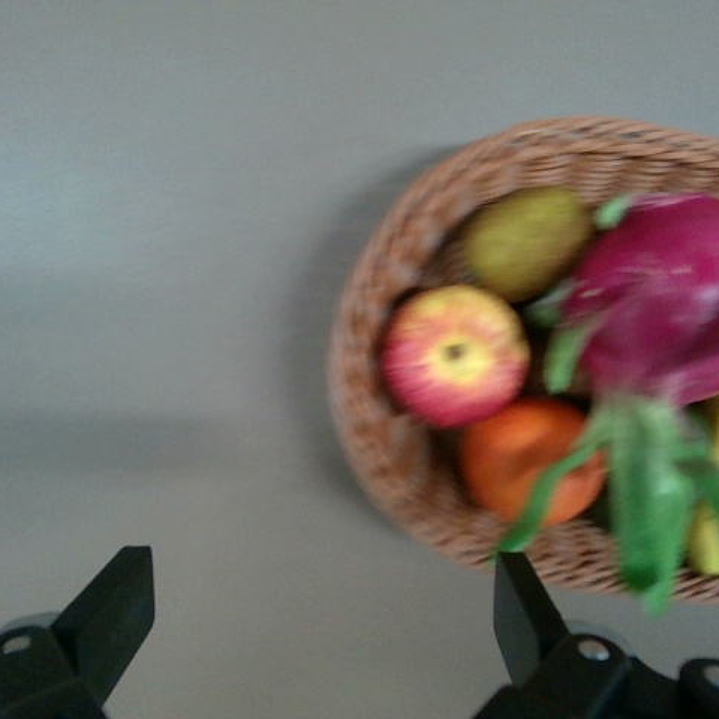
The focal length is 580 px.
Question: If you spun the picture half a turn, which of the yellowish-green lumpy fruit at column 528, row 238 or the apple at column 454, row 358 would sit lower in the frame?
Answer: the yellowish-green lumpy fruit

Question: To tow the yellowish-green lumpy fruit at column 528, row 238 closer to the centre of the photo, which side of it should the rope be tied to, right or left?
Answer: left

